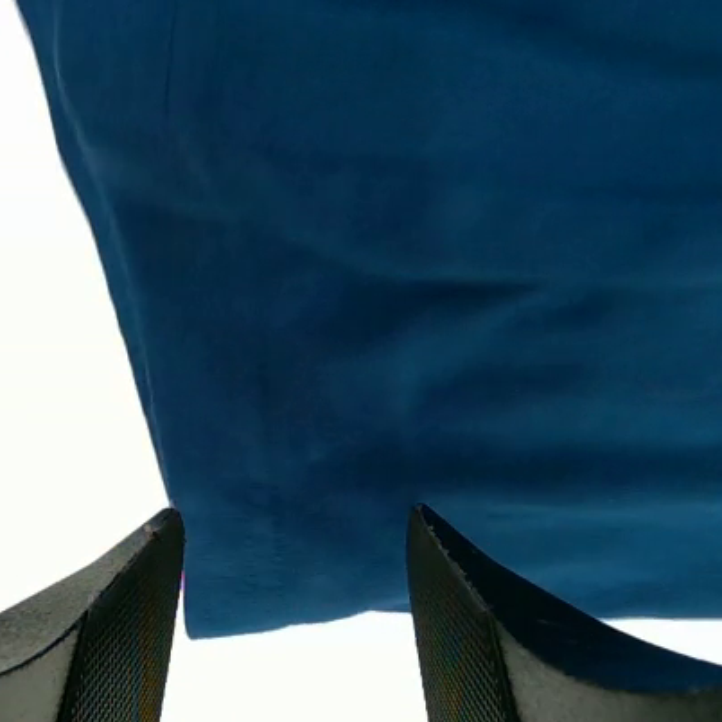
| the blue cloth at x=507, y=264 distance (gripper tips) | 7 centimetres. |
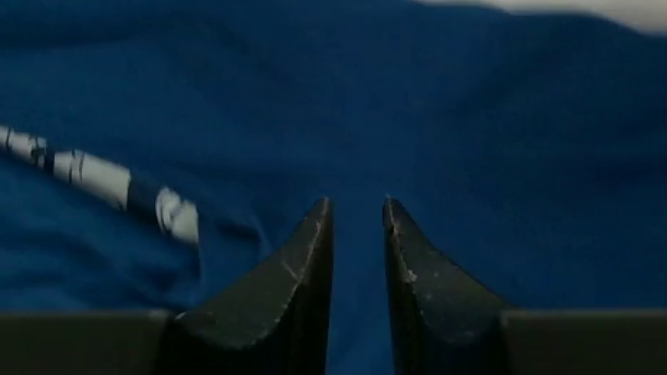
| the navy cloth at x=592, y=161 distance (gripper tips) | 12 centimetres. |
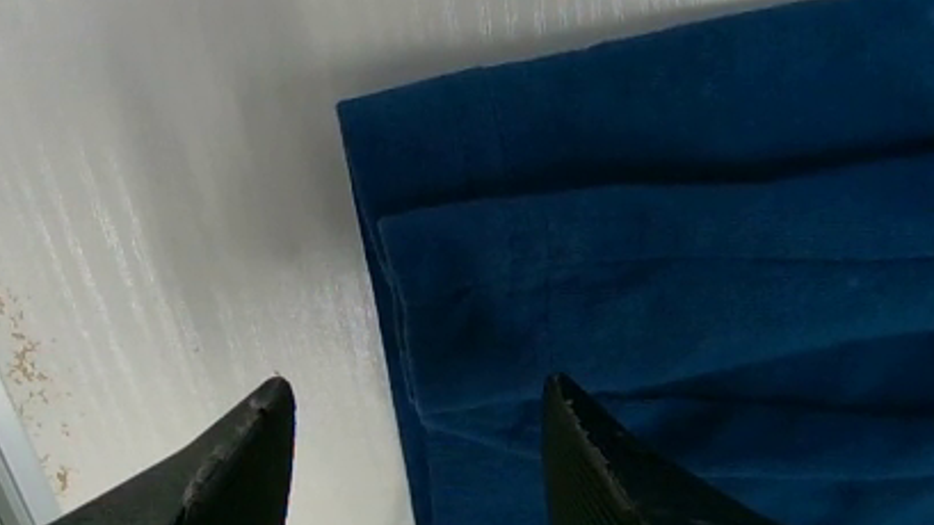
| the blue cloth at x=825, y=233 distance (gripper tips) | 8 centimetres. |
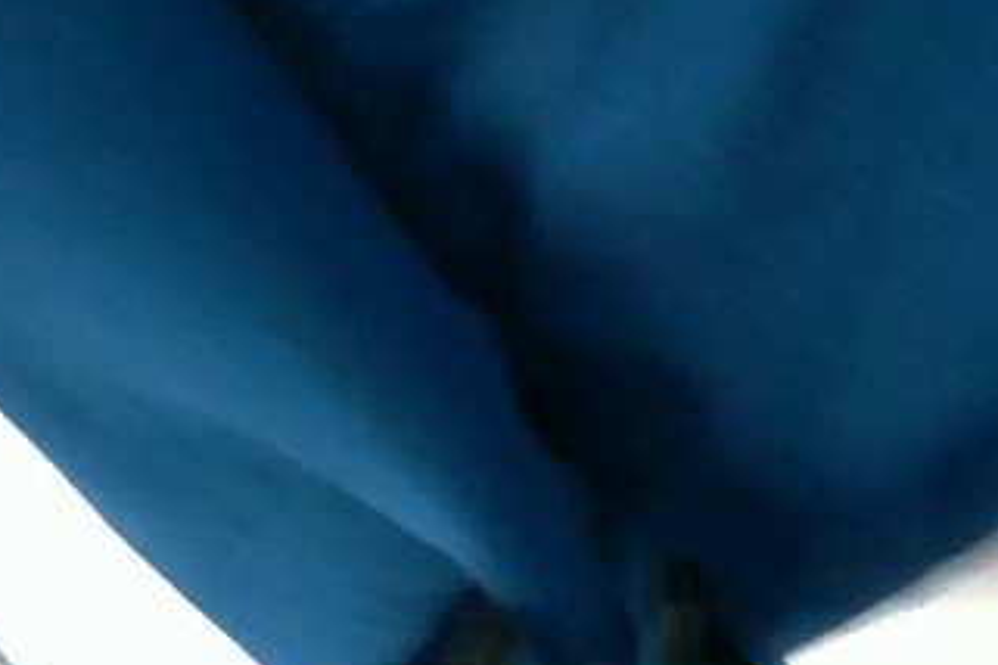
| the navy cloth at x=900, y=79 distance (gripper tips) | 7 centimetres. |
